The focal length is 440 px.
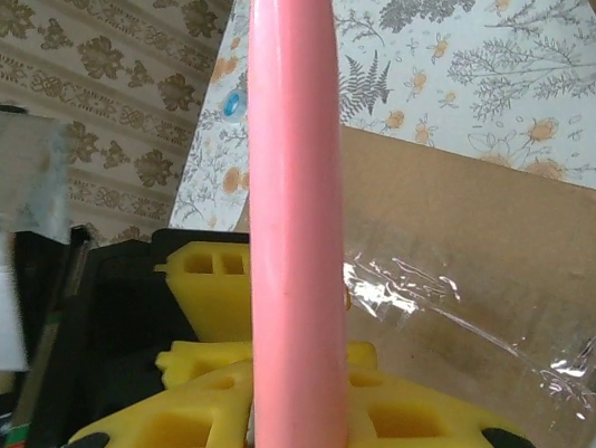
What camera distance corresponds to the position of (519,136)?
1.147 feet

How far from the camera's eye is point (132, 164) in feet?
2.437

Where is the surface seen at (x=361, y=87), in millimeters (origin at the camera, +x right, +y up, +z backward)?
(70, 151, -482)

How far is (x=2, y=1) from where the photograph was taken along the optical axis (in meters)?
0.580

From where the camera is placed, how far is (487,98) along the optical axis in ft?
1.231

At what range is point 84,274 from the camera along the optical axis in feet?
0.455

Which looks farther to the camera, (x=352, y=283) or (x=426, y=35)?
(x=426, y=35)

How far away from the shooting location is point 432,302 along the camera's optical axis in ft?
0.644

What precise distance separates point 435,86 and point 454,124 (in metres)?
0.048

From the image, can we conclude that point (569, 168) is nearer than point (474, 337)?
No

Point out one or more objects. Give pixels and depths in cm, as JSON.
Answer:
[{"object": "slim pink cutter", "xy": [292, 170], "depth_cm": 5.9}]

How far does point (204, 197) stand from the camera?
66.2cm

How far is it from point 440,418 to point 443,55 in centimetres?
41.4

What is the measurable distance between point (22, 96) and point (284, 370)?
0.715m

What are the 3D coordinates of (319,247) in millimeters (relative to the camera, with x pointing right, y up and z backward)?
(3, -3, -60)

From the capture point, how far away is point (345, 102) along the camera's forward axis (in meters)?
0.495

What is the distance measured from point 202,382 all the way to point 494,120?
14.16 inches

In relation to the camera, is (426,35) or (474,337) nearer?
(474,337)
